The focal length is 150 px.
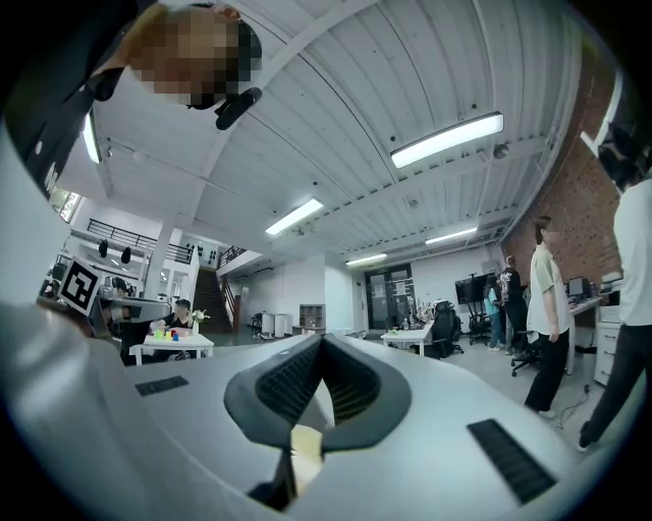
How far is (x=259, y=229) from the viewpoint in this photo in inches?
137.49

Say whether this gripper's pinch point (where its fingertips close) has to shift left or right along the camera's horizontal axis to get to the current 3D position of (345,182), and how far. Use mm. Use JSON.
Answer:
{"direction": "right", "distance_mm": 326}

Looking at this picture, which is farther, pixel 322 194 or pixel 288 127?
pixel 322 194

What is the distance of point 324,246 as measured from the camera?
181.15 inches

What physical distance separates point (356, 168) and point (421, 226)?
2.51 metres

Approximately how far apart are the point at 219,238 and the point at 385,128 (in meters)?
3.85

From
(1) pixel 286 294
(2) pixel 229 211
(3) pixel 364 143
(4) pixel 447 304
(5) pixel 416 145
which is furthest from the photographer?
(1) pixel 286 294

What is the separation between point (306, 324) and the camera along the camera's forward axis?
4.28 m

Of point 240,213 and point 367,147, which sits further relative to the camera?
point 240,213

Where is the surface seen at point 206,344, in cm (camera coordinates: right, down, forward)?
(-130.8, 94.7, 131.2)

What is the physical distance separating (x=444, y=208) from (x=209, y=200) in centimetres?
465.7

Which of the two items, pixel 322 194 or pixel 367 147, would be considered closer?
pixel 367 147

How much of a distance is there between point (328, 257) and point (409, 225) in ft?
8.15

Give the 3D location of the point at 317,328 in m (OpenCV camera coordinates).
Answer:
(-0.204, 1.874, 3.918)

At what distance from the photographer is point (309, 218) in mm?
3112

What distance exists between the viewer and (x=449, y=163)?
1.63 m

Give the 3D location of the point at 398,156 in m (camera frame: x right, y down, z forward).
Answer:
(0.748, -1.041, 1.295)

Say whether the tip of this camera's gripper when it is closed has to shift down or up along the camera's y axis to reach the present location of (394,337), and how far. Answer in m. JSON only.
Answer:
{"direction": "down", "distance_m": 1.073}

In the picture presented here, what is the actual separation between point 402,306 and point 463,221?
107.38 inches

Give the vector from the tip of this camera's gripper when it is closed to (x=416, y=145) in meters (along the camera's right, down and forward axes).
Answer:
(0.880, -1.145, 1.034)

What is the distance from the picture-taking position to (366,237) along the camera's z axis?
13.256 feet

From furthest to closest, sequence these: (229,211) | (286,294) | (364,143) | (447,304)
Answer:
(286,294) → (229,211) → (447,304) → (364,143)

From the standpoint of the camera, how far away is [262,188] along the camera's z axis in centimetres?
222.2

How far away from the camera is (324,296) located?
4244 millimetres

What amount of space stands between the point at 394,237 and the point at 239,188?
3.84 m

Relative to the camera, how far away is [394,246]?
412.0cm

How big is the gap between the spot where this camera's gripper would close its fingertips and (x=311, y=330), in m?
4.24
